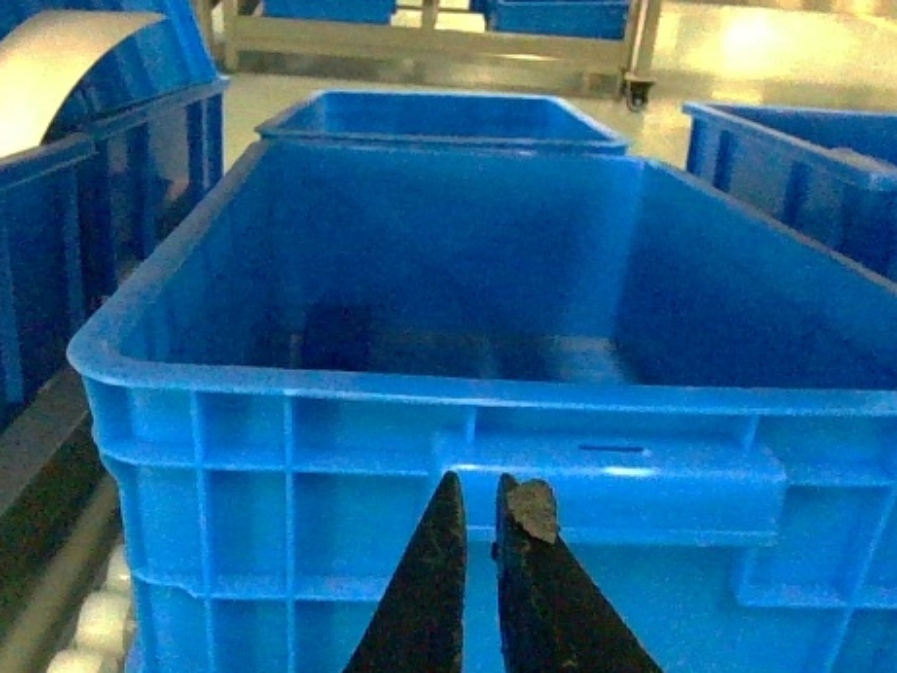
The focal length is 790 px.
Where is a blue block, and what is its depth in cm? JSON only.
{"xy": [421, 119], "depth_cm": 104.1}
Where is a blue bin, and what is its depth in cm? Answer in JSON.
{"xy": [775, 440], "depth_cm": 23.6}
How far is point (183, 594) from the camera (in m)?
0.26
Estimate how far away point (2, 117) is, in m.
0.54
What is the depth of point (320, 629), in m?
0.26
